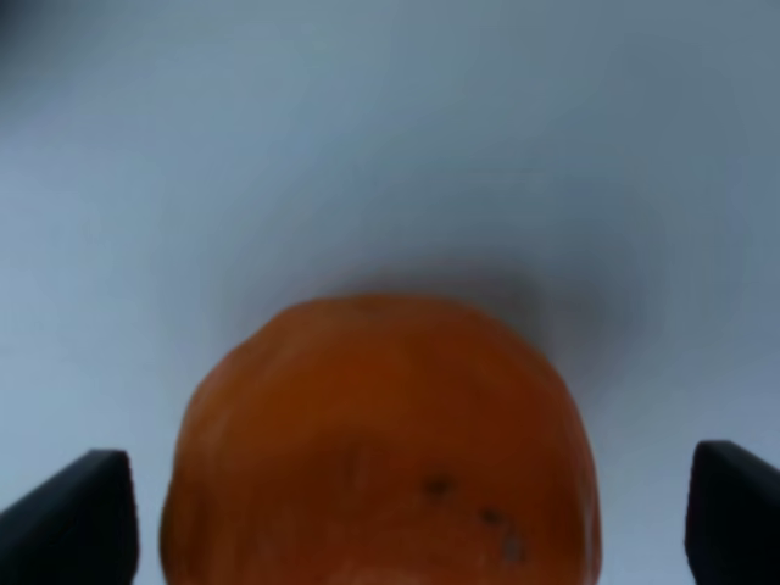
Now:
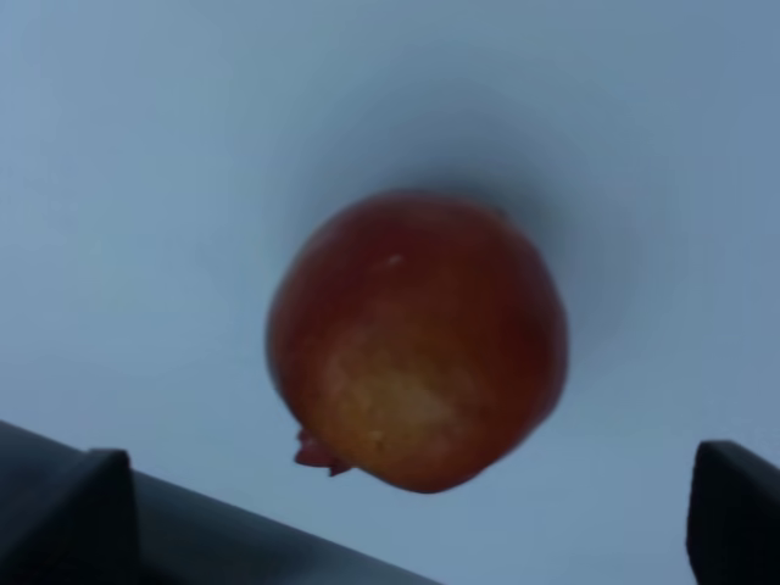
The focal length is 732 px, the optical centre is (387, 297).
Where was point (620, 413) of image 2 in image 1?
out of view
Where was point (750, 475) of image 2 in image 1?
on the gripper
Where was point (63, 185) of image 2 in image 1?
out of view
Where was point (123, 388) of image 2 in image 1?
out of view
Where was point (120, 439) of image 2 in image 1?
out of view
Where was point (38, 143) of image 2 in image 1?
out of view
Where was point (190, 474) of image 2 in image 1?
out of view
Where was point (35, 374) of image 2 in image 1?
out of view
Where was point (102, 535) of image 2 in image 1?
on the gripper
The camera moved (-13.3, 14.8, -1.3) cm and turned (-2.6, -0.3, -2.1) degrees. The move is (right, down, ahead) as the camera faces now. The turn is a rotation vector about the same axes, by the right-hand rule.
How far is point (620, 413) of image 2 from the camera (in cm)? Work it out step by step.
Match in image 1: out of view, so can't triangulate
Depth ≈ 24.3 cm
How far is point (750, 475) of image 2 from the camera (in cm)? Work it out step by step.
Match in image 1: it moves with the camera, so can't triangulate
Depth ≈ 10.2 cm
